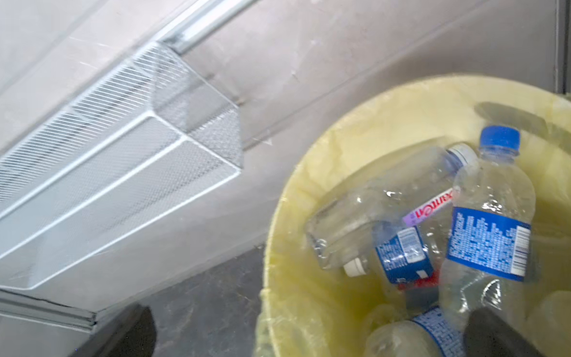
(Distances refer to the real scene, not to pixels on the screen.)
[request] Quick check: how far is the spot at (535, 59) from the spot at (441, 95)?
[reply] Estimated: 11.5in.
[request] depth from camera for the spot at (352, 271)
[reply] Looks like 13.7in.
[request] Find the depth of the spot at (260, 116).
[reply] Its depth is about 19.0in.
